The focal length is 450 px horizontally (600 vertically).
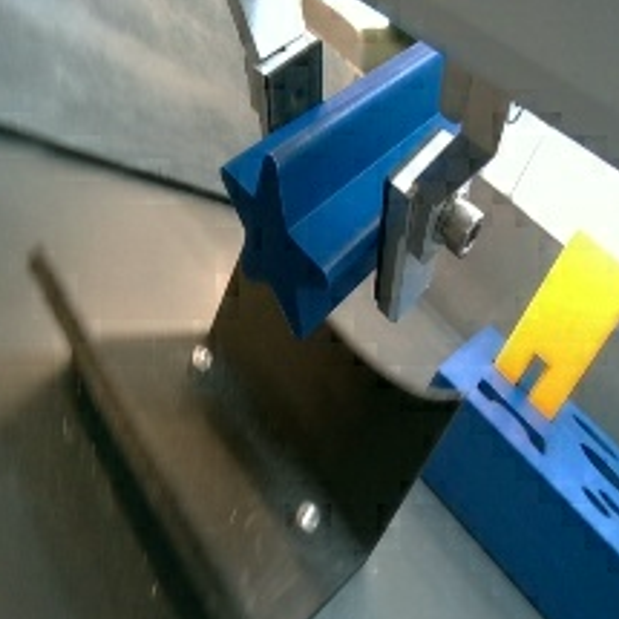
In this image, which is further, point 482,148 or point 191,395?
point 191,395

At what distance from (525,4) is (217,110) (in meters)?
0.393

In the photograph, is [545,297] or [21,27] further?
[545,297]

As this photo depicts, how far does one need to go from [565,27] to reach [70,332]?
138 mm

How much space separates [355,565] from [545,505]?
0.127 m

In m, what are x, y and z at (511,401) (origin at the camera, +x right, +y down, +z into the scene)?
(0.142, 0.049, 0.311)

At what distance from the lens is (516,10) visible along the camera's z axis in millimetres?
64

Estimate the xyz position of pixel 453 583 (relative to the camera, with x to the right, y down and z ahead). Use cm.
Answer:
(7.3, 10.4, 22.3)

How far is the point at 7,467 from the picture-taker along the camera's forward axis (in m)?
0.139

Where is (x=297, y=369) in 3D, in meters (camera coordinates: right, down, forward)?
(-0.005, 0.021, 0.212)

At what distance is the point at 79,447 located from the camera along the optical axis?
6.23 inches

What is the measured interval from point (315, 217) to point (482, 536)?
0.665 feet

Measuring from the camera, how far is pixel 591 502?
270 mm

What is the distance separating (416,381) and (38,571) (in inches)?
12.25

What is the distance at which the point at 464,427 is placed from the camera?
26.3 cm

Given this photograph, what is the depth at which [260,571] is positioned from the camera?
15.5cm

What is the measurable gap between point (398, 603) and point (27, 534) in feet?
0.471

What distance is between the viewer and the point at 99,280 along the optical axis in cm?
23.3

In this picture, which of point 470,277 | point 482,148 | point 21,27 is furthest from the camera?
point 470,277

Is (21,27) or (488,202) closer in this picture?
(21,27)

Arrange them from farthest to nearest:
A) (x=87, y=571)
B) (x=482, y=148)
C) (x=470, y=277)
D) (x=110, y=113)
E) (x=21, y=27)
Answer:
(x=470, y=277), (x=110, y=113), (x=21, y=27), (x=87, y=571), (x=482, y=148)

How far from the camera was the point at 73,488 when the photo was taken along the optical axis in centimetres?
14.7

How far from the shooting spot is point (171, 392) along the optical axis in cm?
19.3
